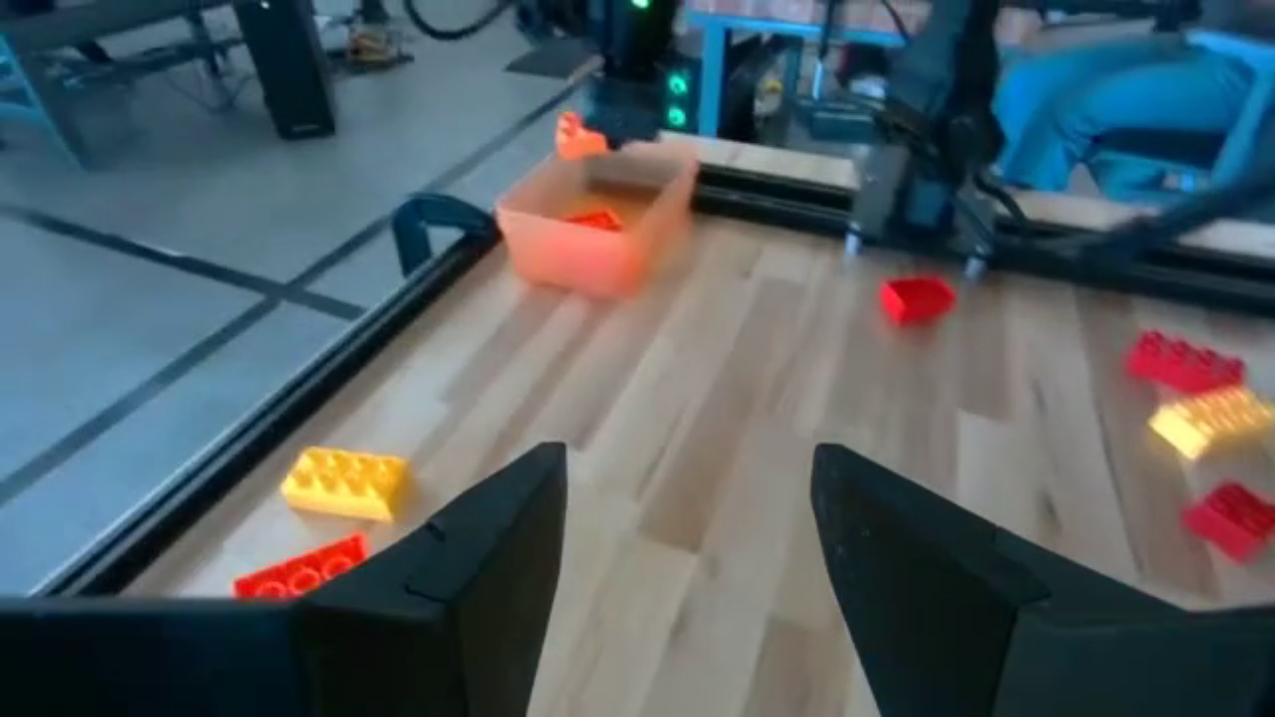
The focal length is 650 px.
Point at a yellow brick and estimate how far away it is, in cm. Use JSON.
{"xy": [343, 484], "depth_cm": 36.7}
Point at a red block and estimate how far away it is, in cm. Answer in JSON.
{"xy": [1192, 369], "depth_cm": 44.9}
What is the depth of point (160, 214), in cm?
251.6
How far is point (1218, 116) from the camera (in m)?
1.578
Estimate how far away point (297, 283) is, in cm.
215.1
